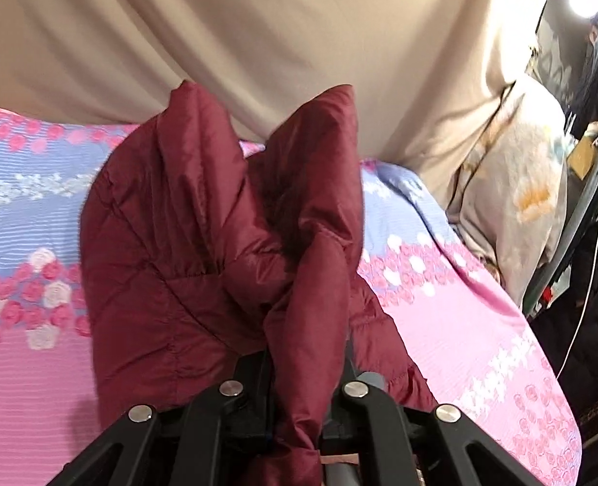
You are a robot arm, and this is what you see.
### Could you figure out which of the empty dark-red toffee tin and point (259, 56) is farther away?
Empty dark-red toffee tin not found

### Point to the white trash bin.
Can't see any white trash bin

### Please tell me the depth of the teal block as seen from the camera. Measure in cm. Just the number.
No teal block in this image

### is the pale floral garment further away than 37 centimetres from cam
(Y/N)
Y

